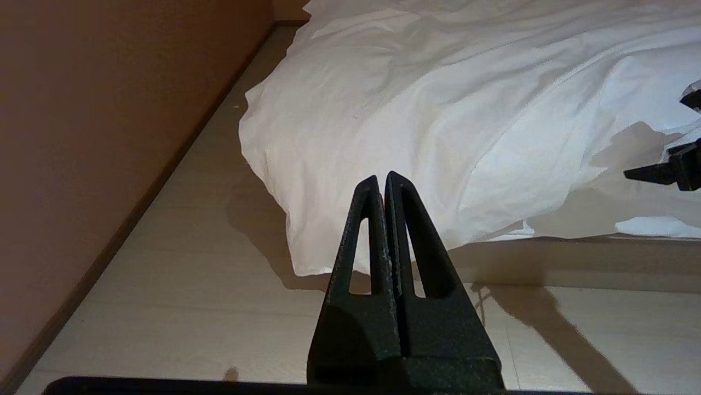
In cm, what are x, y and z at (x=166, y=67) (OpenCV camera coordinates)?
(-72.2, -52.7, 139.1)

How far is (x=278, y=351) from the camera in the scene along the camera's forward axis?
0.91 metres

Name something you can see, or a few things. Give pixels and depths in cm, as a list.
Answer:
- duvet [437,109]: 60.2 cm
- bed [602,264]: 91.7 cm

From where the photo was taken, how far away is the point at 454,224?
0.64m

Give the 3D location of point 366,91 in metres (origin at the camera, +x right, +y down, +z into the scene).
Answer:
(0.028, -0.199, 0.644)

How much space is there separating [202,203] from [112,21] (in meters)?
0.64

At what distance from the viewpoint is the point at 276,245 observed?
3.760ft

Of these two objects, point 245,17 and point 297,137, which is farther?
point 245,17

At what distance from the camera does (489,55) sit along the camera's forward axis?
641 mm

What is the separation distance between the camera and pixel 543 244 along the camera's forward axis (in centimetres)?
87.1

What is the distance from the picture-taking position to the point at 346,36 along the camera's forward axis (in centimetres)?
76.8

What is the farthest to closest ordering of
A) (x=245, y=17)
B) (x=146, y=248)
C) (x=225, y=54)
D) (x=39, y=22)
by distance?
(x=245, y=17) > (x=225, y=54) > (x=146, y=248) > (x=39, y=22)

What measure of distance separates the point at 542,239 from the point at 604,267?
22.4 centimetres

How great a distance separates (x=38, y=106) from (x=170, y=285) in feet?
1.89

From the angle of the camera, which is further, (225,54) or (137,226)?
(225,54)

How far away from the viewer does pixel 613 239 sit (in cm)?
82.7

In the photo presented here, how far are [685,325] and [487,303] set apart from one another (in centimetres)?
49.4

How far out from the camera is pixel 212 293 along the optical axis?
1.04 metres
